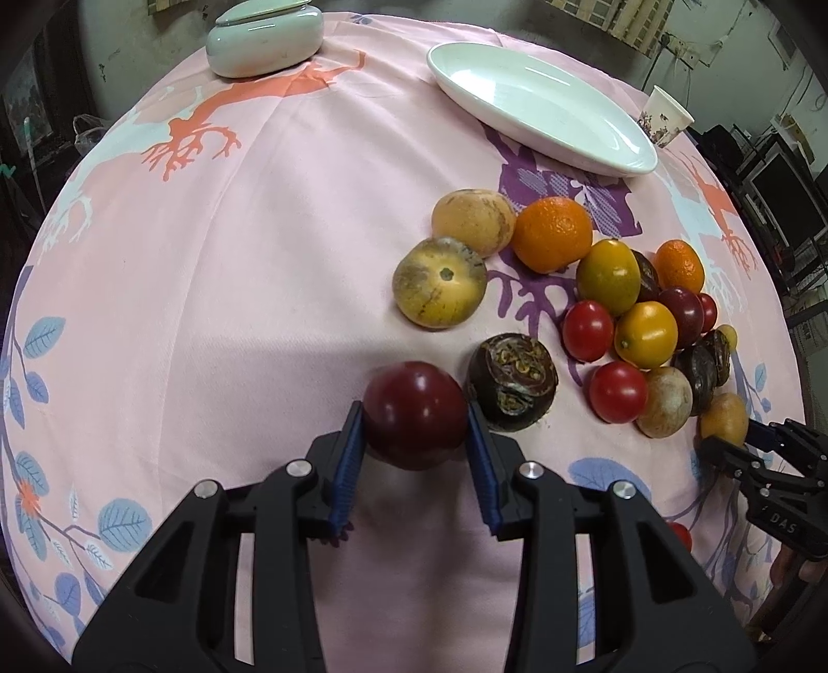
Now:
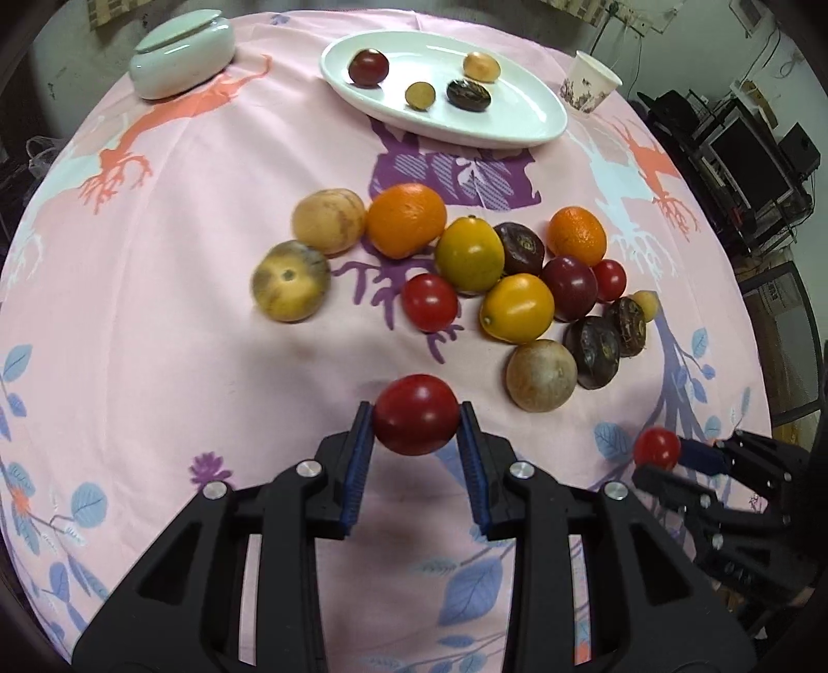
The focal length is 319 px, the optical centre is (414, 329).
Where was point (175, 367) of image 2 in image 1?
[275, 369]
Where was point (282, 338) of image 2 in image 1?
[421, 346]
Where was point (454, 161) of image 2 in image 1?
[569, 182]
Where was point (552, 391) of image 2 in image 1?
[679, 417]
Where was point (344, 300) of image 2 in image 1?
[489, 311]
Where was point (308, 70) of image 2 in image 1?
[407, 70]
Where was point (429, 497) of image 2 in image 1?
hidden
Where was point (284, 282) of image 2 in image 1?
[443, 281]
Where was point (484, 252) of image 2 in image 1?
[629, 276]
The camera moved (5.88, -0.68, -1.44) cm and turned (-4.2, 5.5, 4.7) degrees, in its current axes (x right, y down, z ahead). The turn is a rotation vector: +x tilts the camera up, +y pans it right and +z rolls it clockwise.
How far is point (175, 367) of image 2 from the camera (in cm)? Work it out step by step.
Match in image 1: (275, 369)
Lens distortion: too large to triangulate
Estimated depth ~ 13.5 cm
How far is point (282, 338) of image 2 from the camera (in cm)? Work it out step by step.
Match in image 1: (421, 346)
Lens distortion: too large to triangulate
Estimated depth ~ 15.5 cm
